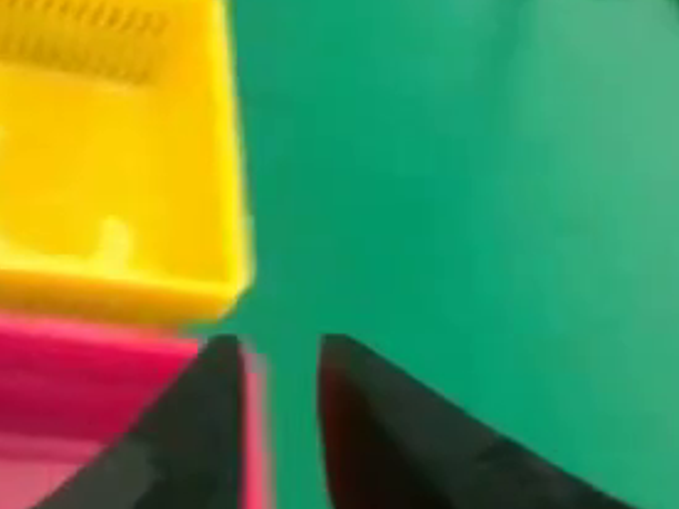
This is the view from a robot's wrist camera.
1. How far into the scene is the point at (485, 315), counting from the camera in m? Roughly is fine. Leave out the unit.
0.41
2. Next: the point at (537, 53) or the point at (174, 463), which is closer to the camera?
point at (174, 463)
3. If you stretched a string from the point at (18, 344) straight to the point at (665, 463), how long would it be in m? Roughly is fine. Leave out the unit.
0.31
